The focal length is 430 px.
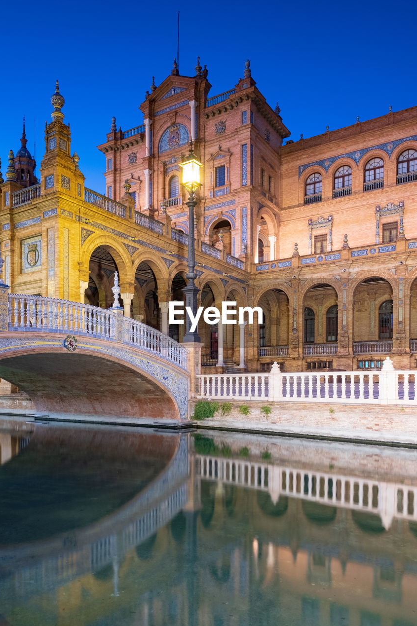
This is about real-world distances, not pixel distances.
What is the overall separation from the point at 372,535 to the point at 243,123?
2633 cm

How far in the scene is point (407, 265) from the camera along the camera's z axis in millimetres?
21972

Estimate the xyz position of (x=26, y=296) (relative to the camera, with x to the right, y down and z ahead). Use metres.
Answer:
(-4.05, -0.36, 9.61)

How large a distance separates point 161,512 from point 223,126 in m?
26.7

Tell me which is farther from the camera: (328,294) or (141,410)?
(328,294)

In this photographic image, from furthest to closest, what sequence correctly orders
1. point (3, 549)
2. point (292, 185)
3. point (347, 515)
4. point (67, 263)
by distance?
point (292, 185) → point (67, 263) → point (347, 515) → point (3, 549)

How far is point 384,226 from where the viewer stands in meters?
26.4

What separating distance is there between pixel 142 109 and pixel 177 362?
23116 millimetres

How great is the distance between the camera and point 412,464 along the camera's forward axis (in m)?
8.43

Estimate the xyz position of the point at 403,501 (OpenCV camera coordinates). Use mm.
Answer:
(2831, 2738, 6268)

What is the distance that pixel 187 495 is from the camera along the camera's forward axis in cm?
665

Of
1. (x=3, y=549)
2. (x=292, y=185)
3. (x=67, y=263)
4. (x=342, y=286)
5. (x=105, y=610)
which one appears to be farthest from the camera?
(x=292, y=185)

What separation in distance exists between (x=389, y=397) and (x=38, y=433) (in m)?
10.2

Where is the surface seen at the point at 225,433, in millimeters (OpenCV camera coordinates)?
(500, 3587, 12861)

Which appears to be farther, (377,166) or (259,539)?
(377,166)

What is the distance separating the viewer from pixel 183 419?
46.4 feet

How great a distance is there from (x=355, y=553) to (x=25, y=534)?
367cm

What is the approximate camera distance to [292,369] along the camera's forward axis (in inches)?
953

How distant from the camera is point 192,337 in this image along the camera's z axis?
581 inches

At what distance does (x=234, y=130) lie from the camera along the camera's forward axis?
27257mm

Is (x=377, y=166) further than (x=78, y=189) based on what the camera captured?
Yes

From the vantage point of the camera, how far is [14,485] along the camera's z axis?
7.27 metres

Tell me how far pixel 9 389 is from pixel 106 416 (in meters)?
6.04
